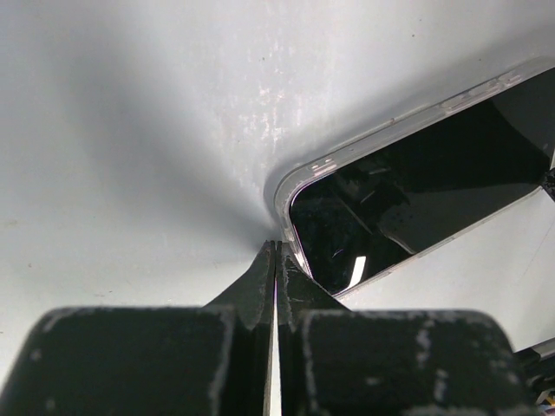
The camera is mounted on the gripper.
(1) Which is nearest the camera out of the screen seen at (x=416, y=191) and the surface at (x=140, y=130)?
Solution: surface at (x=140, y=130)
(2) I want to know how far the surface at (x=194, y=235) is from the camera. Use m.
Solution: 0.134
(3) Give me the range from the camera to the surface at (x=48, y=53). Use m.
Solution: 0.092
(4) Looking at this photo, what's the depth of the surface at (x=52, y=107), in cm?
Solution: 9.8
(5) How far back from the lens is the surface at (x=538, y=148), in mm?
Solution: 168
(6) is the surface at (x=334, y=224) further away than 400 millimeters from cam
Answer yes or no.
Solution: no
